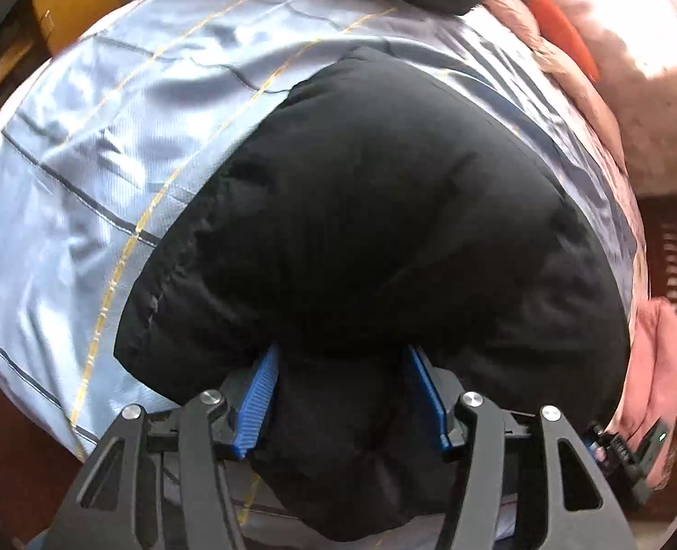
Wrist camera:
### Report the point-to-point distance between the spot at (273, 140) and the spot at (210, 56).
A. 316 millimeters
B. 186 millimeters
C. 110 millimeters
D. 535 millimeters
B.

### Report the point-to-point distance between the spot at (324, 257) and the spot at (409, 298).
A. 25 millimeters
B. 58 millimeters
C. 38 millimeters
C.

### Report the point-to-point distance between the spot at (405, 304) and the spot at (316, 293).
A. 37 millimeters
B. 17 millimeters
A.

### is the spot at (324, 257) closer than 80 millimeters to the camera
A. Yes
B. No
B.

### Of the two, the spot at (203, 108) and the spot at (405, 304), which one is farther back?
A. the spot at (405, 304)
B. the spot at (203, 108)
B.

### For my depth test, please say which of the spot at (409, 298) and the spot at (210, 56) is the farther object.
A. the spot at (409, 298)
B. the spot at (210, 56)
B.

### From where this photo was taken, how far away is the spot at (316, 293)?
A. 491 millimeters
B. 113 millimeters
C. 235 millimeters
B.

